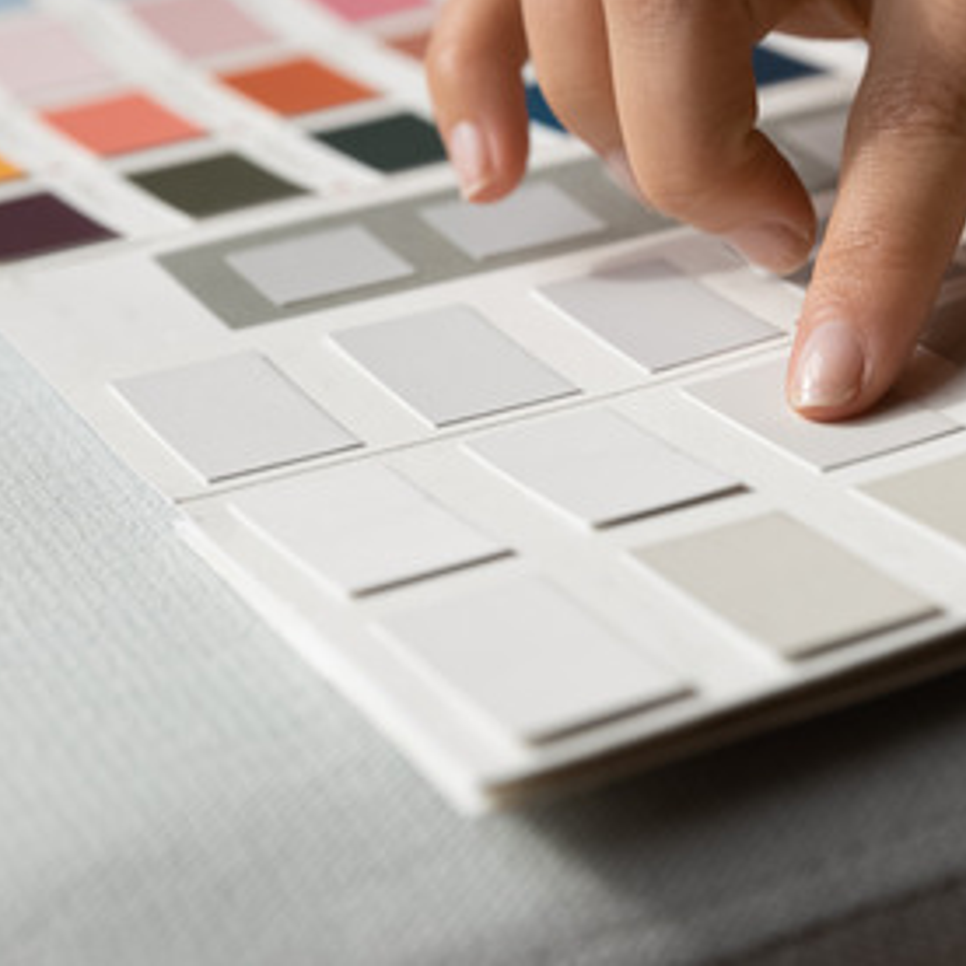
Q1. How far does the white paint swatch at 530,659 lie from the point of view of this shot?
a) 31.9 cm
b) 46.6 cm
A1. a

